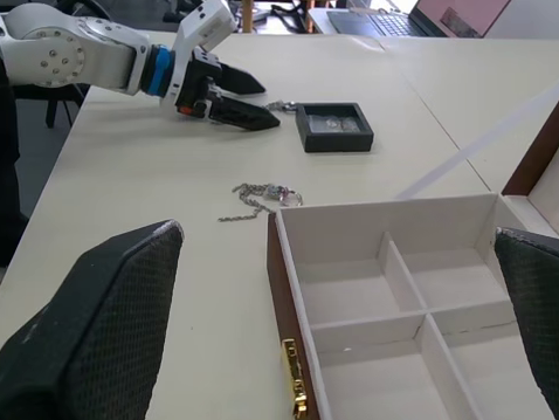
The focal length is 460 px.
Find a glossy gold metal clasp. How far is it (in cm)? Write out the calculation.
Position in the image: (290, 358)
Opposite edges: (287, 340), (302, 415)
Size in pixels = sqrt((302 - 287)^2 + (415 - 340)^2) = 76 px
Physical size: about 3.6 cm
Distance = focal length * physical size / size in pixels = 460 * 3.6 / 76 = 21.8 cm
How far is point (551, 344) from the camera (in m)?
0.08
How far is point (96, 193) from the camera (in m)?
0.38
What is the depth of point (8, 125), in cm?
91.0
